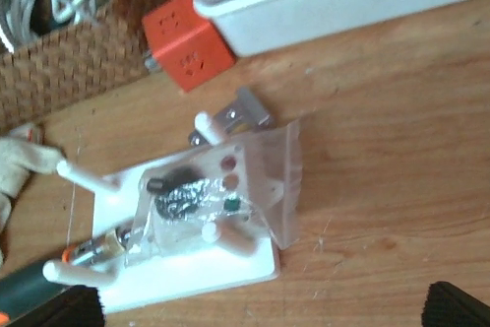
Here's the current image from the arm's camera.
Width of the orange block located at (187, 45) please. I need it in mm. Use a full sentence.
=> A gripper closing on the orange block located at (187, 45) needs an opening of about 58 mm.
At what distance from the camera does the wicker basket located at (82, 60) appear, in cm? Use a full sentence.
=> The distance between the lens and the wicker basket located at (82, 60) is 36.8 cm.
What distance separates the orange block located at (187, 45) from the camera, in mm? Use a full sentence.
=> Looking through the camera, the orange block located at (187, 45) is about 335 mm away.
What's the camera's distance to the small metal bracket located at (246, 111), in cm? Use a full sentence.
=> Seen from the camera, the small metal bracket located at (246, 111) lies at a depth of 32.7 cm.
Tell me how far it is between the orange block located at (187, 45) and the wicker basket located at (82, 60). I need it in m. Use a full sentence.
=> The vector from the orange block located at (187, 45) to the wicker basket located at (82, 60) has a length of 0.114 m.
